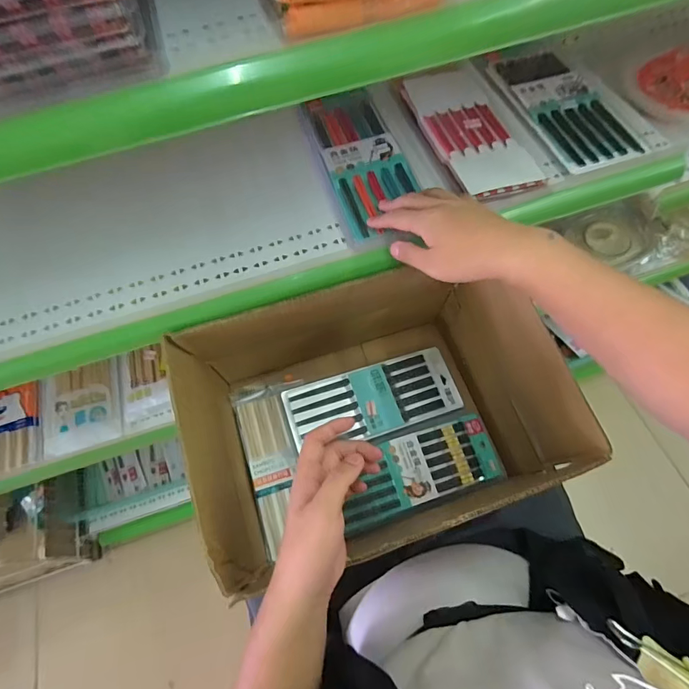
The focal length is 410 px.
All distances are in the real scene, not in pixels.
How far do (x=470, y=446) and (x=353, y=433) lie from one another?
0.194 metres

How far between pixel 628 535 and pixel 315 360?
0.565 metres

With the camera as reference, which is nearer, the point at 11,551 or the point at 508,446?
the point at 508,446

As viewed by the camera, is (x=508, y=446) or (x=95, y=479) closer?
(x=508, y=446)

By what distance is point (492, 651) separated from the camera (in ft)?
1.081

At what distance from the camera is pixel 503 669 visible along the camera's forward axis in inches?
11.89

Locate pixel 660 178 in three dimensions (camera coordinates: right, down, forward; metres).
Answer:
(0.414, -0.218, 0.542)

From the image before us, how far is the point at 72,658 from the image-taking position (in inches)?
46.36

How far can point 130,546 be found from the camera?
4.269 ft

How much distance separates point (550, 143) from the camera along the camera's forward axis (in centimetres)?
56.1

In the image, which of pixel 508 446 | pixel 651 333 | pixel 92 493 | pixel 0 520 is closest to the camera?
pixel 651 333

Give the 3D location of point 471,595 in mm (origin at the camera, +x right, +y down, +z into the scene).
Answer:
(138, 272, 447)

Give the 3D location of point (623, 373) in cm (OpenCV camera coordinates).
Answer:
(24.6, 2.6, 36.5)

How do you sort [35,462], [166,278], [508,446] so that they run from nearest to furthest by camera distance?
[166,278]
[508,446]
[35,462]

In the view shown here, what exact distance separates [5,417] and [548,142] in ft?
3.447

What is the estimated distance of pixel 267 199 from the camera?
55.7 centimetres

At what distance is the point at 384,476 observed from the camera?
637mm

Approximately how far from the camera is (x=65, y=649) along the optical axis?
3.841 ft

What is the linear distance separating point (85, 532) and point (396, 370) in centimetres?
102.1

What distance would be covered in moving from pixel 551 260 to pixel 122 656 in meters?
1.592

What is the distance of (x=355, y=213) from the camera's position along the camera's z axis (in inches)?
20.08

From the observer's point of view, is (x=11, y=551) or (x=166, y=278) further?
(x=11, y=551)

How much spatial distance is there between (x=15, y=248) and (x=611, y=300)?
0.671 metres
